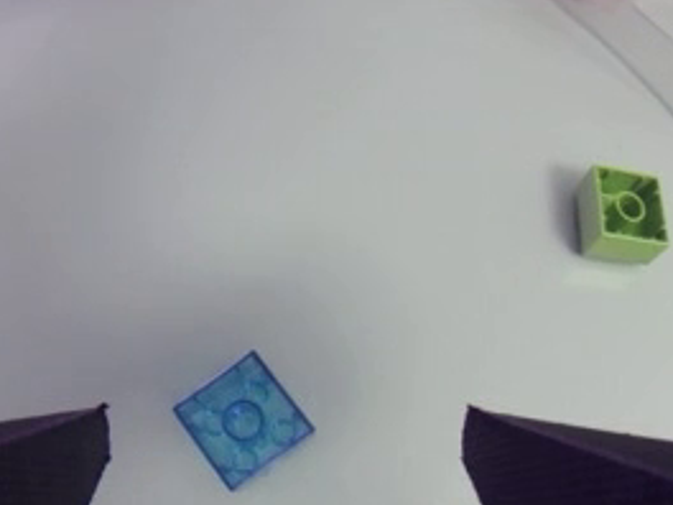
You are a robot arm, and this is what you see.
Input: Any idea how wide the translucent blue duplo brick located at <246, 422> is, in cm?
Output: 3.1 centimeters
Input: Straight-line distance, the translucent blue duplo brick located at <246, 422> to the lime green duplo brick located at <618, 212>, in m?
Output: 0.156 meters
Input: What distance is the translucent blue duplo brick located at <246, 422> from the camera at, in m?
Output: 0.173 meters
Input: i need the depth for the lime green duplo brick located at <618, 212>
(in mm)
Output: 196 millimeters
